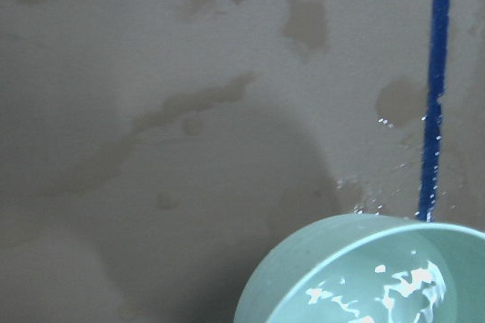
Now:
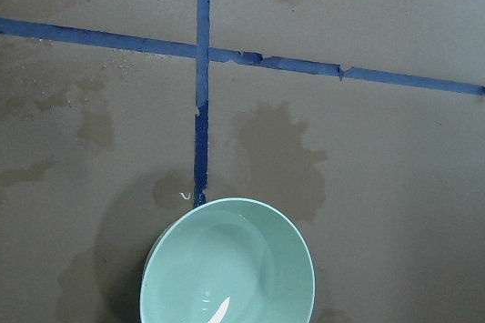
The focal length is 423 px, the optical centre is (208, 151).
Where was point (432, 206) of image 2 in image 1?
out of view
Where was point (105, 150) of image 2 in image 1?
[316, 53]
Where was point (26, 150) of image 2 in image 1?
[222, 61]
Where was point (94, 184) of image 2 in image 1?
[304, 99]
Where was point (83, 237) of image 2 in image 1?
[293, 168]
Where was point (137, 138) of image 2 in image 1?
[357, 32]
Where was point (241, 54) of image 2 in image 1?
out of view
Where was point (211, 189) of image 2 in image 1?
[449, 96]
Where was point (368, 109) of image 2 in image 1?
out of view
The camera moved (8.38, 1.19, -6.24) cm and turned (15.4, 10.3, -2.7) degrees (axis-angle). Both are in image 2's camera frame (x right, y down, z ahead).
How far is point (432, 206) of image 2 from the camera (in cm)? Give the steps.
Same point in image 1: out of view, so can't triangulate
Depth by eye: about 38.7 cm
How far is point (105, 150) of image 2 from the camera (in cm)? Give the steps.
Same point in image 1: (316, 53)
Lens distortion: small
Without the rotation = (316, 53) rotated by (-15.4, -10.3, 2.7) degrees = (237, 173)
Shift in x = 237 - 105 = 132 px
Pixels from centre = 237 - 208 = 29 px
Depth = (focal length * move right - pixels from centre * move ahead) / shift = (423 * 8.38 - 29 * (-6.24)) / 132 = (3544.74 - (-180.96)) / 132 = 3725.7 / 132 = 28.2 cm
